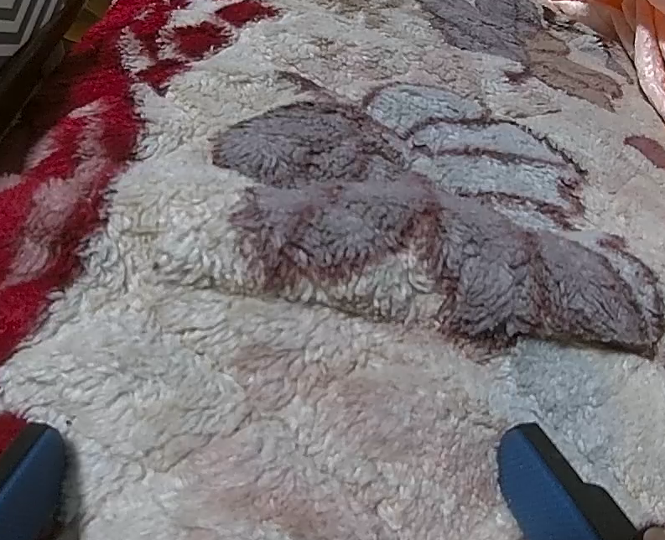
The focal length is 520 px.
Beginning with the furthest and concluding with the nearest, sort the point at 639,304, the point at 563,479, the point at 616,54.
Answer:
1. the point at 616,54
2. the point at 639,304
3. the point at 563,479

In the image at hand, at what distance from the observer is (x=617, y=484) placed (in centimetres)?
10.5

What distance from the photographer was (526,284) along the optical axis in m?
0.12

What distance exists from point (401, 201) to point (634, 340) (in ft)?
0.25

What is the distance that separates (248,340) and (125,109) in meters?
0.11

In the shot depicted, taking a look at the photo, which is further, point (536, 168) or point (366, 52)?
point (366, 52)

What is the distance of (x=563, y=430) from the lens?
0.369ft

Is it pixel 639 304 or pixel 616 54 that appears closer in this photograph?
pixel 639 304

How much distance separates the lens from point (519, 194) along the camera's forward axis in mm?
157

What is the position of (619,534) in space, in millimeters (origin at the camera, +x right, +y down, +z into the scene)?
(48, 42, 67)

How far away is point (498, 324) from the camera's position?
0.12m

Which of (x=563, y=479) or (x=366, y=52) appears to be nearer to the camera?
(x=563, y=479)

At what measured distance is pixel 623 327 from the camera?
0.12 m

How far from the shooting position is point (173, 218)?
4.86 inches

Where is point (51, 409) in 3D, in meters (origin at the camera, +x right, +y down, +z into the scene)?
(-0.064, 0.032, 0.102)

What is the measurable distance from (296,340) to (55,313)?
0.06 m

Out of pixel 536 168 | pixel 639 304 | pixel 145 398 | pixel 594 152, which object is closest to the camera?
pixel 145 398

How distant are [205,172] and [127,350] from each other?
58mm

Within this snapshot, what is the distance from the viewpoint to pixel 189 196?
0.13m

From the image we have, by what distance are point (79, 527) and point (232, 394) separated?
0.04 metres

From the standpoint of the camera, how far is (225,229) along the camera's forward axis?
12.0 centimetres

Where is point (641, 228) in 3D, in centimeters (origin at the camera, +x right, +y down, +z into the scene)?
(11.4, -1.6, 16.5)

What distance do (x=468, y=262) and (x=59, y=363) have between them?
102mm
